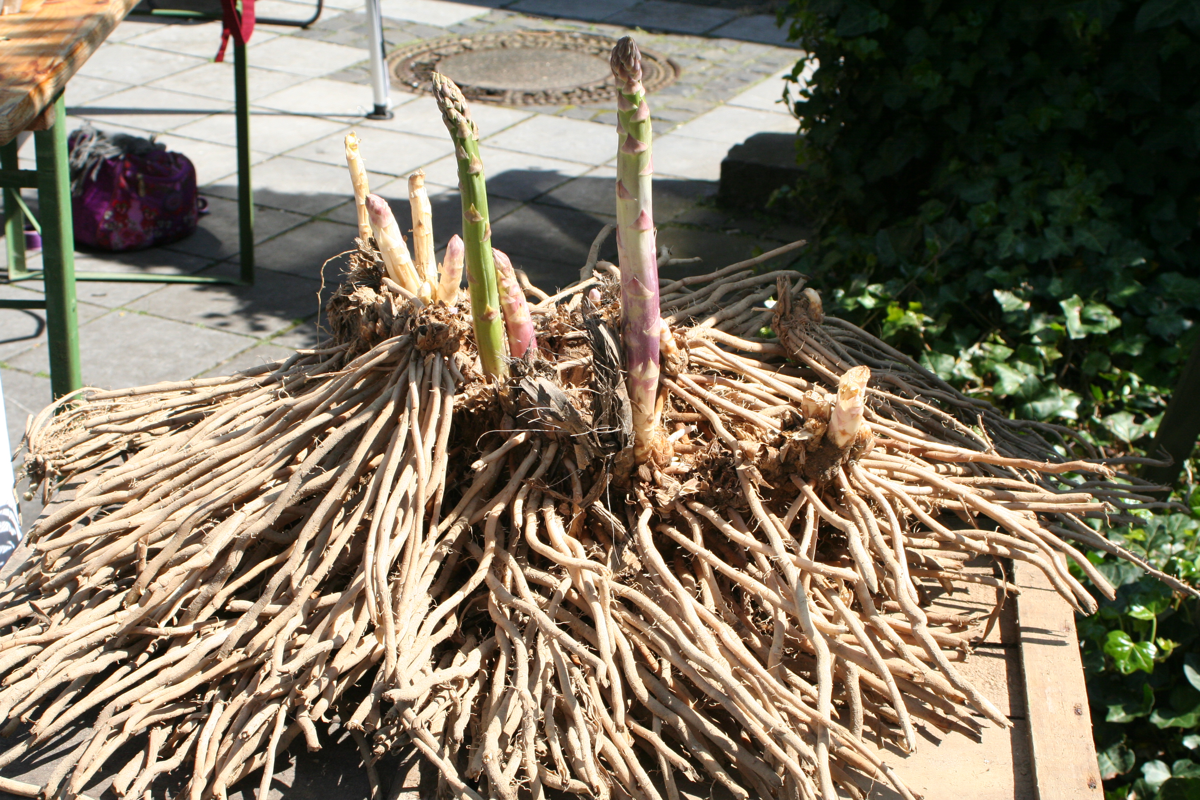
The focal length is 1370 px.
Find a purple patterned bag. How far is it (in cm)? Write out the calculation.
Pixel: (128, 191)
Opposite edges: (71, 161), (194, 226)
Span in pixels = √((194 − 71)² + (226 − 161)²) = 139 px
Real span ≈ 26.3 cm
Distance = focal length × real span / span in pixels = 1370 × 26.3 / 139 = 259.2 cm
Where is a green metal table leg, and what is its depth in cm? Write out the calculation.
Pixel: (58, 253)
Opposite edges: (55, 100), (65, 392)
Span in pixels = √((65 − 55)² + (392 − 100)²) = 292 px
Real span ≈ 35.2 cm
Distance = focal length × real span / span in pixels = 1370 × 35.2 / 292 = 165.2 cm
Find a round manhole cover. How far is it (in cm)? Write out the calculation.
Pixel: (525, 67)
Opposite edges: (388, 63), (678, 72)
Span in pixels = √((678 − 388)² + (72 − 63)²) = 290 px
Real span ≈ 76.8 cm
Distance = focal length × real span / span in pixels = 1370 × 76.8 / 290 = 362.8 cm
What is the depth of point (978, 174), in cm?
213.5
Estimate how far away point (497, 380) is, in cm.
138.5
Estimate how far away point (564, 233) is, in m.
2.684
